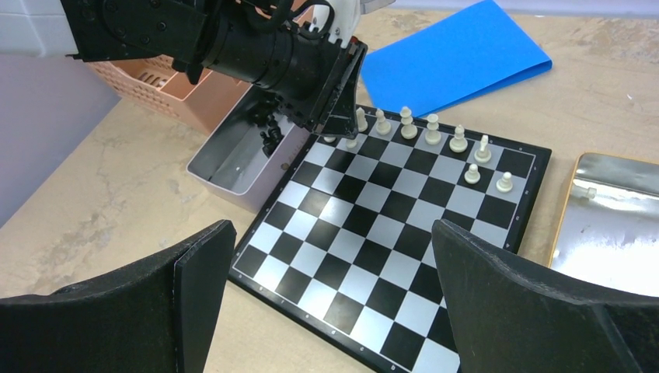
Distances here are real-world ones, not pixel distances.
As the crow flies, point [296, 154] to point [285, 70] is 17.3 cm.
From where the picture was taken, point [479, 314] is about 10.1 cm away.
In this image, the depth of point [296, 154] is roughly 45.3 cm.
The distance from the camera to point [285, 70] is 28.9 cm.
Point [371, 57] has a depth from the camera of 53.1 cm.
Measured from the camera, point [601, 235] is 31.7 cm away.
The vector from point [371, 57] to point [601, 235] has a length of 38.5 cm.
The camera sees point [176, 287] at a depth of 9.5 cm.
